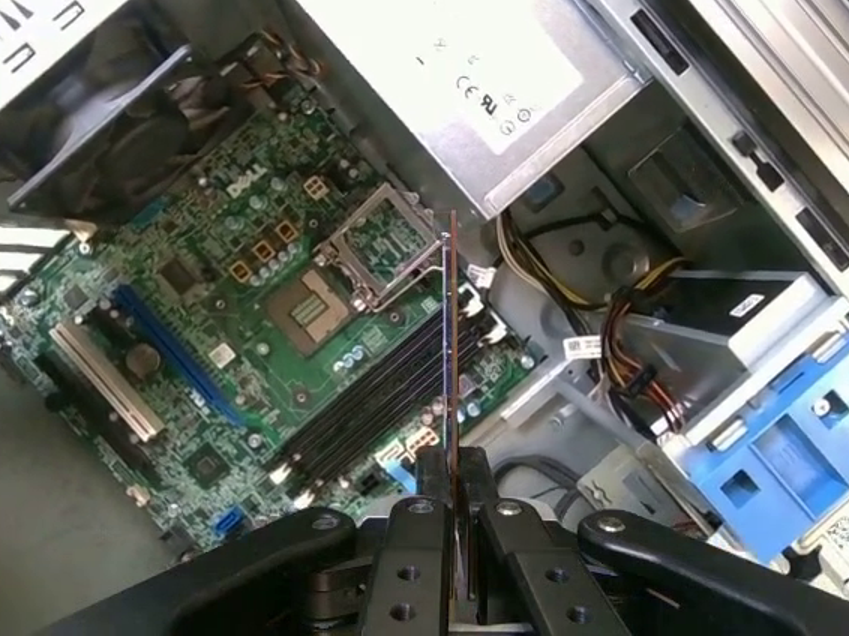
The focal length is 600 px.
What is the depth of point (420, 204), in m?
0.336
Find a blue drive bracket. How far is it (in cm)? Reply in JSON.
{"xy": [815, 440], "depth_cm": 21.0}
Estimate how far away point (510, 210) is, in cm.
36.8
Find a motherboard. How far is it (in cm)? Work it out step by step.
Location: (237, 344)
Endpoints: (117, 476), (418, 204)
Size in the image = √((418 − 117)² + (476 − 204)²) = 406 px
True size ≈ 24.8 cm
Distance = focal length × true size / size in the image = 600 × 24.8 / 406 = 36.7 cm
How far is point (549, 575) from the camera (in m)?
0.092
